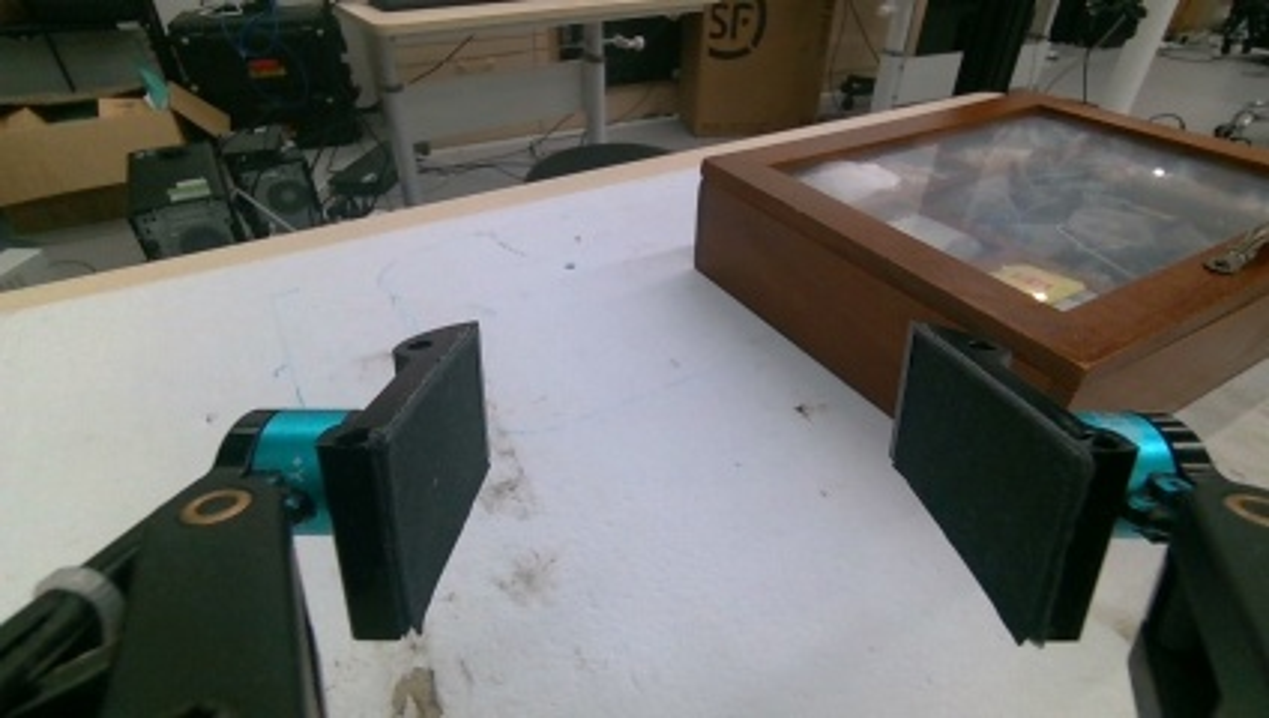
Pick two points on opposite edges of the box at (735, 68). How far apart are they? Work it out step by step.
True size ≈ 59.6 cm
Endpoints: (683, 68), (824, 68)
Size in pixels = 824 - 683 = 141 px
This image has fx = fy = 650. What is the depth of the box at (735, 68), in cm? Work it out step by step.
Distance from the camera = focal length * true size / size in pixels = 650 * 59.6 / 141 = 274.8 cm
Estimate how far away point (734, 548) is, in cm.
20.2
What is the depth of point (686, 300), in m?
0.324
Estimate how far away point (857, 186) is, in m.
0.311
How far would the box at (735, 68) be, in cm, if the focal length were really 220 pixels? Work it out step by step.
Distance from the camera = focal length * true size / size in pixels = 220 * 59.6 / 141 = 93.0 cm
